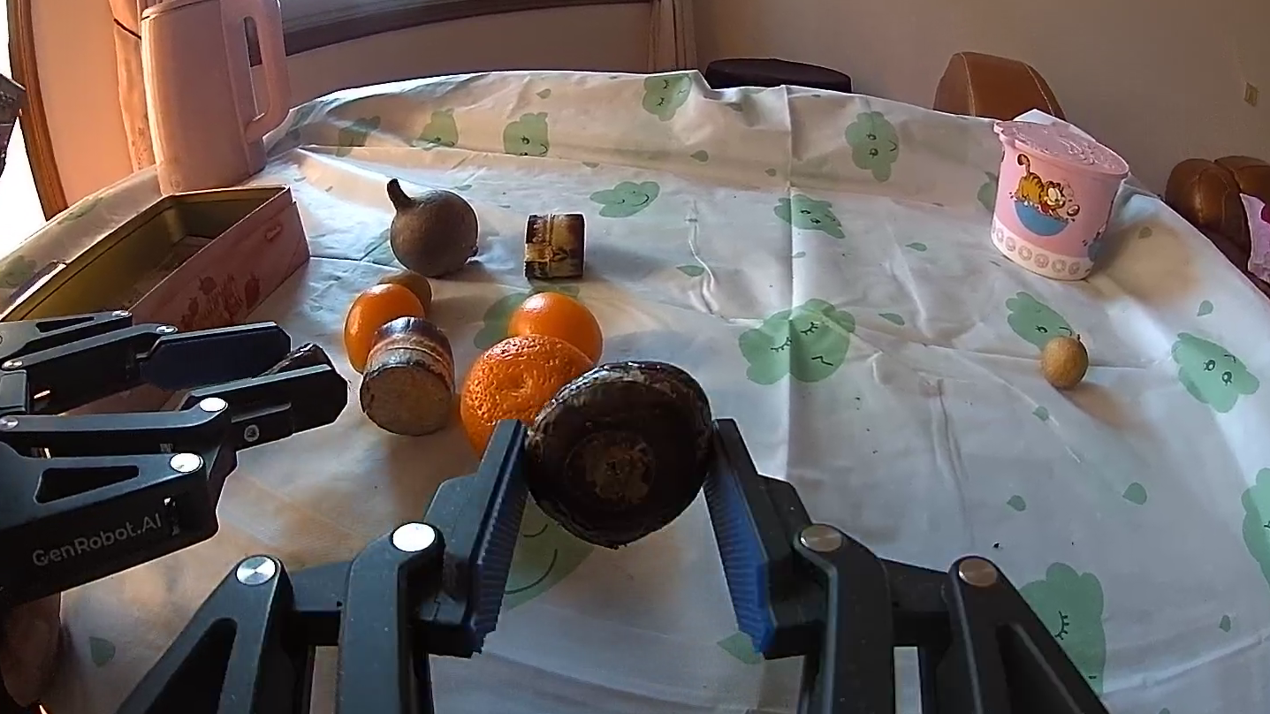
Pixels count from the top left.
the dark chestnut located at (622,443) grasp width:
0.04 m
the small yellow fruit located at (1064,355) distance to camera:
0.18 m
true distance the pink cartoon cup located at (1059,179) to the dark chestnut located at (622,443):
0.32 m
depth at the dark chestnut located at (622,443):
0.10 m
